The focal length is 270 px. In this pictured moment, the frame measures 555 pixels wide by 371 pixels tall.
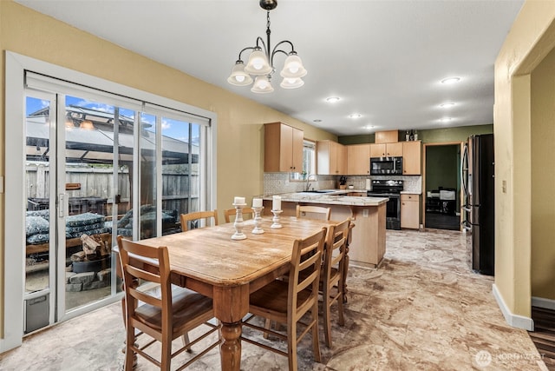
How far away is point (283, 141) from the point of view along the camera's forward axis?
4508 mm

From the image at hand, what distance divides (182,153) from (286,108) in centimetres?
220

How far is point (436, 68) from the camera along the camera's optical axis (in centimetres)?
301

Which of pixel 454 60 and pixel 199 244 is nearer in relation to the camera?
pixel 199 244

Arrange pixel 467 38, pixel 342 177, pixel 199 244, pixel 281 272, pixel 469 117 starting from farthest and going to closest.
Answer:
pixel 342 177 > pixel 469 117 > pixel 467 38 > pixel 199 244 > pixel 281 272

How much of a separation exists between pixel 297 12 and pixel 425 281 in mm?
3154

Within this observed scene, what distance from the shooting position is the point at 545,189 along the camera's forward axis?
252 centimetres

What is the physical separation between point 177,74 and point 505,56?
10.8 ft

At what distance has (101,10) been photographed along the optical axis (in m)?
2.01

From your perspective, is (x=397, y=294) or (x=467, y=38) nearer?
(x=467, y=38)

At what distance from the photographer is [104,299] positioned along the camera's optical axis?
258 centimetres

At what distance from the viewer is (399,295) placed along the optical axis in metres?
2.80

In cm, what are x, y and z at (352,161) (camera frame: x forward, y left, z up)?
(722, -202, 65)

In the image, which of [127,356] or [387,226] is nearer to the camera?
[127,356]

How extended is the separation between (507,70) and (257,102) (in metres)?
3.13

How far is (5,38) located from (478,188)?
15.7ft

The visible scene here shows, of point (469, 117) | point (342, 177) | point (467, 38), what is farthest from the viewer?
point (342, 177)

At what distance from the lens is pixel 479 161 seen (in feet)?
10.9

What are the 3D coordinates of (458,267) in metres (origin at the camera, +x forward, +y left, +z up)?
(3.71, -2.51, -1.13)

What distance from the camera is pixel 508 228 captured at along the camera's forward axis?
2.28m

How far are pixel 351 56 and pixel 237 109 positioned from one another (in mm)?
1870

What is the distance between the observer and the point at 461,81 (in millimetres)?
3393

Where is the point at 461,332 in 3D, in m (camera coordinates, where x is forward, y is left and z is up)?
(2.13, -1.47, -1.17)
